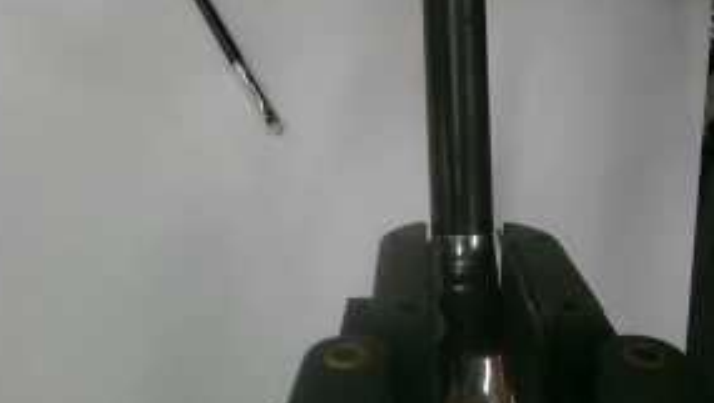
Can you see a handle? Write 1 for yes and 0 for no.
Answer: 1
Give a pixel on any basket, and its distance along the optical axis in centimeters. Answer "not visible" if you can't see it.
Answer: not visible
